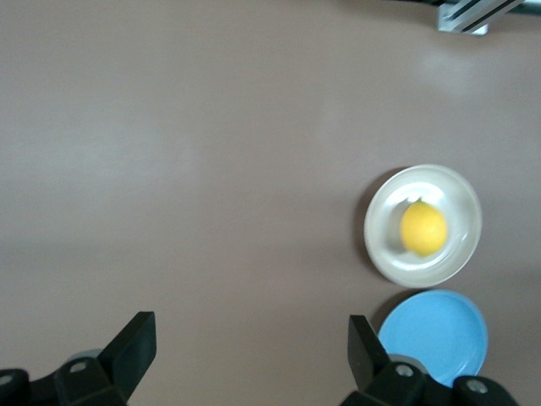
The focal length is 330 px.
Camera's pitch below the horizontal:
83 deg
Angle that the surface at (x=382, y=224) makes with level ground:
5 deg
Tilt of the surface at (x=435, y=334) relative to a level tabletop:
1 deg
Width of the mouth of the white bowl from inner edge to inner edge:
18.8 cm
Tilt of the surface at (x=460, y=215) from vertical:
74 deg
